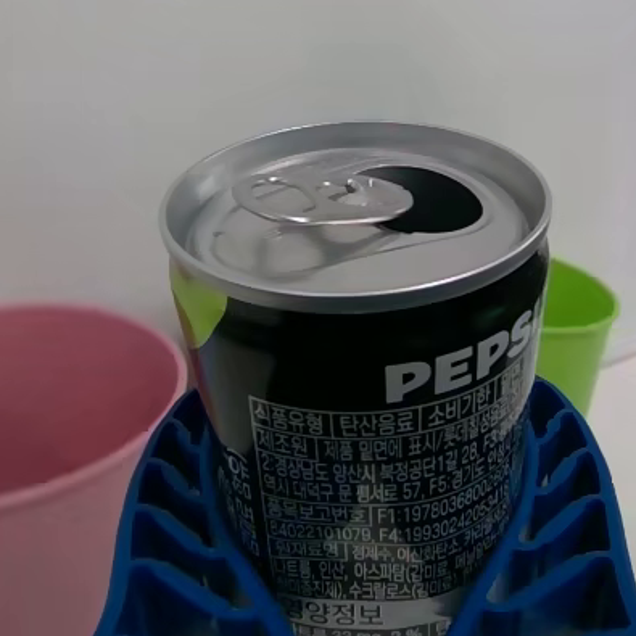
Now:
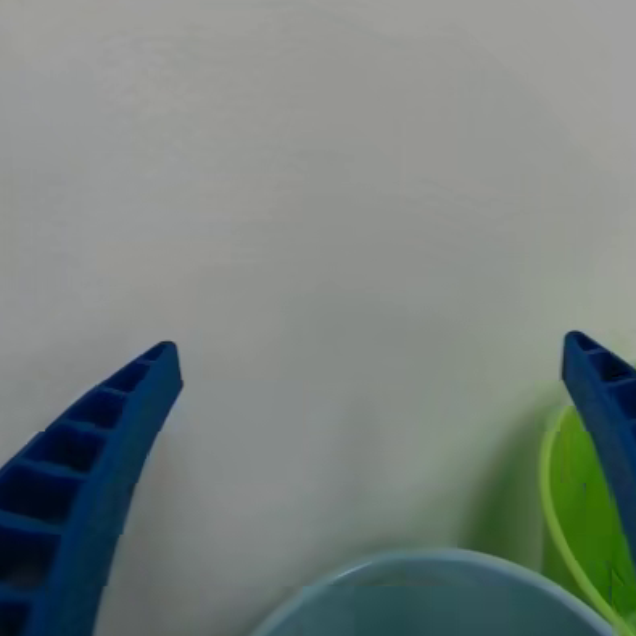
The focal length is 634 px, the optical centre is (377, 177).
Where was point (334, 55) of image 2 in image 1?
[353, 5]
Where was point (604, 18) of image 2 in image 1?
[481, 40]
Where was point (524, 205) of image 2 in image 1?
[428, 118]
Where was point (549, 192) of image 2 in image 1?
[443, 119]
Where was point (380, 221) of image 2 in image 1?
[357, 88]
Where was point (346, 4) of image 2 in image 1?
out of view
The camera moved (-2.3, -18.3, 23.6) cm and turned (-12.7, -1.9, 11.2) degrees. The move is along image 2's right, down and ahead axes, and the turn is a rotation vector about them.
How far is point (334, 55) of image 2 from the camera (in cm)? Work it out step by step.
In image 1: (353, 5)
Lens distortion: small
Corrected for the turn = (353, 5) rotated by (12.7, 1.9, -11.2) degrees = (322, -150)
Disparity in y = -150 − 55 = -205 px
Pixels from centre = -150 − 177 = -327 px
Depth = (focal length × move down − pixels from centre × move ahead) ÷ disparity = (634 × (-18.3) − (-327) × 23.6) ÷ (-205) = (-11602.2 − (-7717.2)) ÷ (-205) = -3885 ÷ (-205) = 19.0 cm
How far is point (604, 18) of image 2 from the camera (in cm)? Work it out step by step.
In image 1: (481, 40)
Lens distortion: small
Corrected for the turn = (481, 40) rotated by (12.7, 1.9, -11.2) degrees = (466, -140)
Disparity in y = -140 − 18 = -158 px
Pixels from centre = -140 − 177 = -317 px
Depth = (focal length × move down − pixels from centre × move ahead) ÷ disparity = (634 × (-18.3) − (-317) × 23.6) ÷ (-158) = (-11602.2 − (-7481.2)) ÷ (-158) = -4121 ÷ (-158) = 26.1 cm
